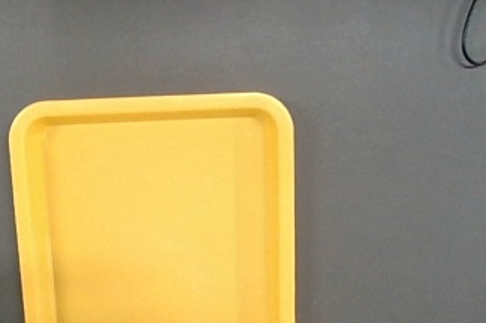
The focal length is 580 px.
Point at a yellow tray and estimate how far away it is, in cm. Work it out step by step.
Position in the image: (154, 201)
Endpoints: (22, 267), (294, 257)
Size in pixels = sqrt((294 - 22)^2 + (267 - 257)^2) = 272 px
Actual size ≈ 26.3 cm
Distance from the camera = focal length * actual size / size in pixels = 580 * 26.3 / 272 = 56.1 cm
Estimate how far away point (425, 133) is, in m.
0.56
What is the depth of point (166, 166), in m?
0.57
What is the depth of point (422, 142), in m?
0.56
